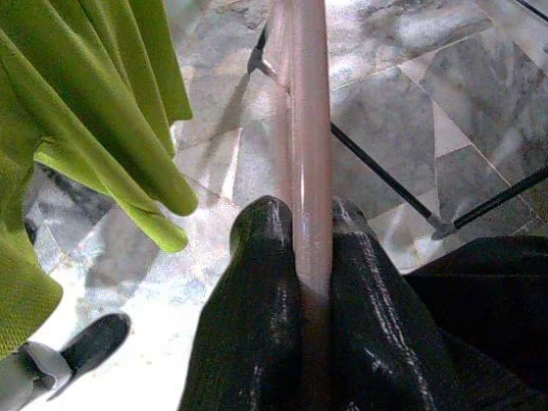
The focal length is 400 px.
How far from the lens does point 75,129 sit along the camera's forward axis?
19.3 centimetres

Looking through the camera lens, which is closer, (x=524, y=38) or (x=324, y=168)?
(x=324, y=168)

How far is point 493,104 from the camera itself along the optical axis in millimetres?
913

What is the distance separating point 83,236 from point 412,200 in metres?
0.648

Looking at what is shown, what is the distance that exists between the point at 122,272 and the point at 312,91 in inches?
28.69

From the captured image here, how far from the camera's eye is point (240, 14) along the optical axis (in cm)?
89.9

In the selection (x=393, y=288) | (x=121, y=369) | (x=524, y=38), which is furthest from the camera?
(x=524, y=38)

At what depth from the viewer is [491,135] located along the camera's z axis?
0.896 metres

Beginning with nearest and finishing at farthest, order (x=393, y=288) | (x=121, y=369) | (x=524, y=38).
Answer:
(x=393, y=288), (x=121, y=369), (x=524, y=38)

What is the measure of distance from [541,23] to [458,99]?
12.70 inches

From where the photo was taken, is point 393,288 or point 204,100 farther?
point 204,100

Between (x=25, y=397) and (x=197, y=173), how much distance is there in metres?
0.478

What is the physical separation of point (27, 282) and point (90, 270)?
0.606 m

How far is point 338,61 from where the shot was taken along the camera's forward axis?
2.952ft

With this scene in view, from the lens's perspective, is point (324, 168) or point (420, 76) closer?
point (324, 168)

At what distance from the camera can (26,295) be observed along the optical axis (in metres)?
0.165

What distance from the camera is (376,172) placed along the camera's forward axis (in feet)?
2.722

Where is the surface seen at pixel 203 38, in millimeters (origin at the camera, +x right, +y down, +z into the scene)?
(-158, -375, 873)

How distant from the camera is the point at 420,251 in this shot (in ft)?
2.646

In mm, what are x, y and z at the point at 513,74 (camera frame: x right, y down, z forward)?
(570, -313, 934)

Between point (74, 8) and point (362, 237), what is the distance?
7.77 inches

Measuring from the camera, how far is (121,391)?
2.226ft

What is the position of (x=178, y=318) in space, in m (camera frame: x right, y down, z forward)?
(-0.170, 0.202, 0.717)
